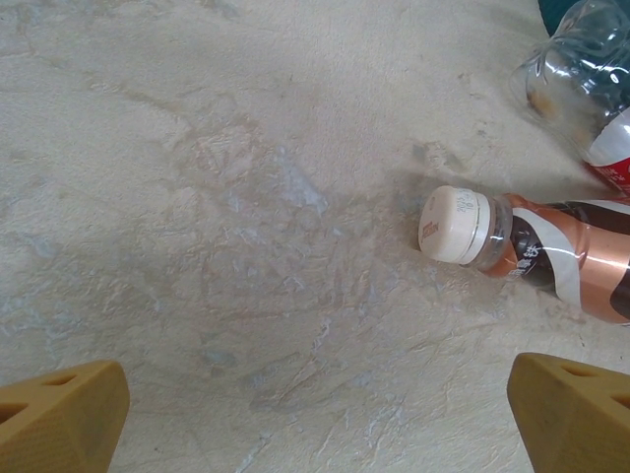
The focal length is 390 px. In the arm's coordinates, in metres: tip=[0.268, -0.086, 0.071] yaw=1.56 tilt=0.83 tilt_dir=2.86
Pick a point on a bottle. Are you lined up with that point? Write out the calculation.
Bottle: pixel (567, 248)
Going straight down, the gripper lands at: (270, 371)
Gap right in the picture ≈ 0.109 m
Gap up in the picture ≈ 0.046 m
Picture right, in the arm's axes = (cos(yaw), sin(yaw)) = (cos(1.56), sin(1.56)) = (0.011, 1.000)
Picture up, in the arm's axes = (-sin(yaw), cos(yaw)) = (-1.000, 0.011)
Move = gap right × picture right + gap up × picture up = 0.109 × (0.011, 1.000) + 0.046 × (-1.000, 0.011) = (-0.045, 0.110) m
Target = tip + move = (0.268, -0.086) + (-0.045, 0.110) = (0.223, 0.024) m
Distance to move = √((-0.045)² + 0.110²) = 0.119 m
Lined up (within 0.02 m)? 0.119 ≥ 0.02, so no
